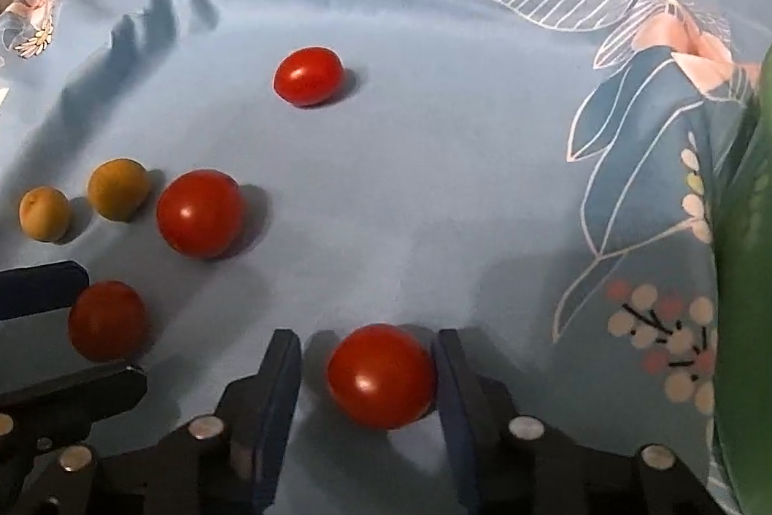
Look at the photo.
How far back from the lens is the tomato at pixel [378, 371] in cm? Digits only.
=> 10.5
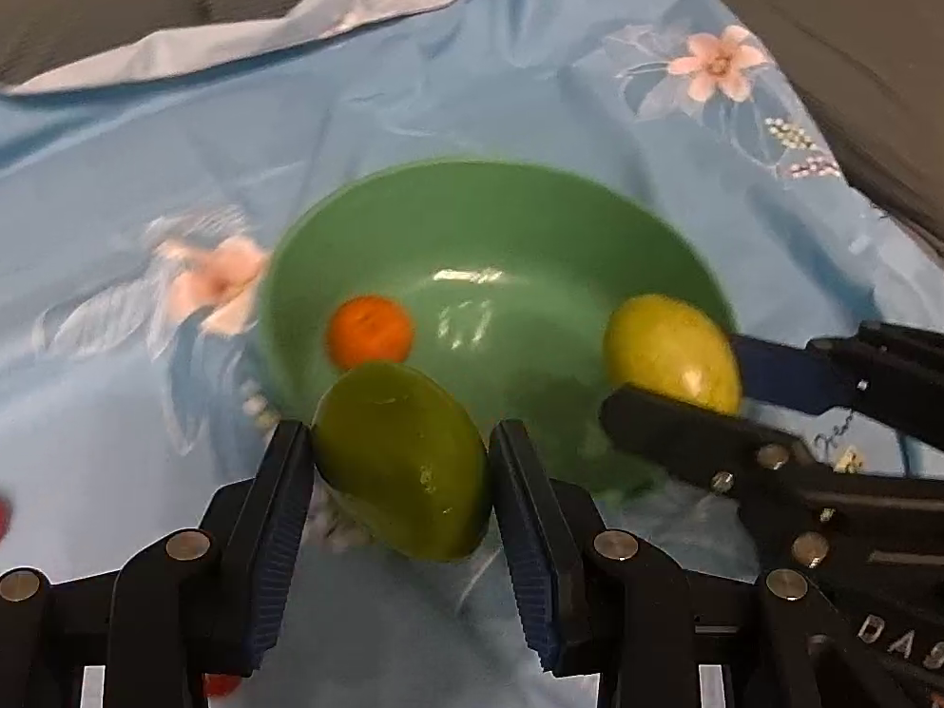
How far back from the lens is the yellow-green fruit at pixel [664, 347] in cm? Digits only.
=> 13.5
